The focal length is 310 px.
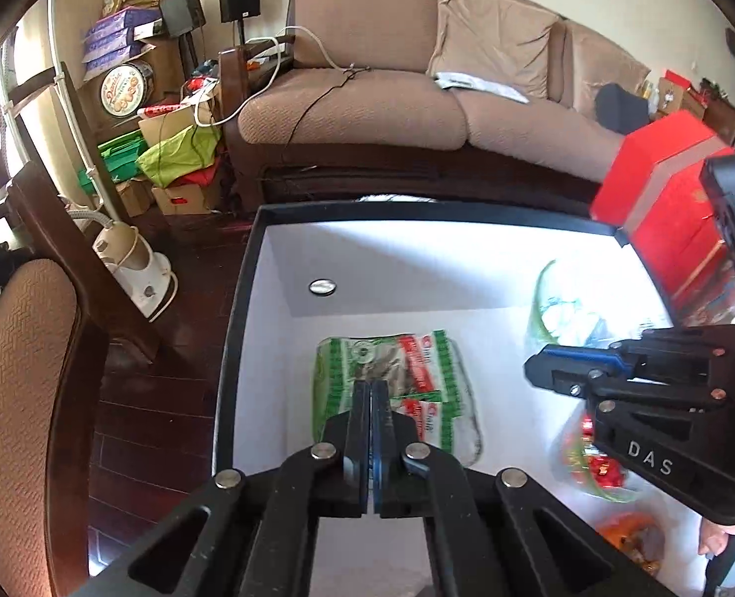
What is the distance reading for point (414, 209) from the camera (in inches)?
8.54

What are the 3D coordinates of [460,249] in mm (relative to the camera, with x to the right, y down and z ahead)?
(74, -40, 236)

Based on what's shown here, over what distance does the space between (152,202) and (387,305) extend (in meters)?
1.280

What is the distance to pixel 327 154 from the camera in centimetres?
79.8

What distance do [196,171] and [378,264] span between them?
961 millimetres

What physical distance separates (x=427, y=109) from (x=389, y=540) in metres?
0.894

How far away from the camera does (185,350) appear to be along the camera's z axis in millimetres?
698

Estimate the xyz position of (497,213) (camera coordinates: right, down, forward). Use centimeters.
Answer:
(10.1, -6.7, 21.8)

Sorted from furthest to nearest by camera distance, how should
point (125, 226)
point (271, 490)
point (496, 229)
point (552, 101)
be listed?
point (552, 101) → point (125, 226) → point (496, 229) → point (271, 490)

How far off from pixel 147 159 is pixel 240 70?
1.486ft

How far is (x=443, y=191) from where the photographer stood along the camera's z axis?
35.27 inches

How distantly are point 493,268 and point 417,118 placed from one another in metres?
0.659

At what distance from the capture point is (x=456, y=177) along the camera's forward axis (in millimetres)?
853

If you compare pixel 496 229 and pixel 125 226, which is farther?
pixel 125 226

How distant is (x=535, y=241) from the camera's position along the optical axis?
8.96 inches

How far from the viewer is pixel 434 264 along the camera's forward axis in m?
0.245

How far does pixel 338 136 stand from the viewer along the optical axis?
29.09 inches

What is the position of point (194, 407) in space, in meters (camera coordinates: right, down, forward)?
(-0.412, 0.254, 0.610)

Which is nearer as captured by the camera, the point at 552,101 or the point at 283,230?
the point at 283,230

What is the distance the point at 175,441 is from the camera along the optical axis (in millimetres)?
555

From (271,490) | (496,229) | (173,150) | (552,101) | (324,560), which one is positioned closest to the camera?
(271,490)

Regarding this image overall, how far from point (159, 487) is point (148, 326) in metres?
0.402

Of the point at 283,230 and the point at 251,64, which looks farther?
the point at 251,64
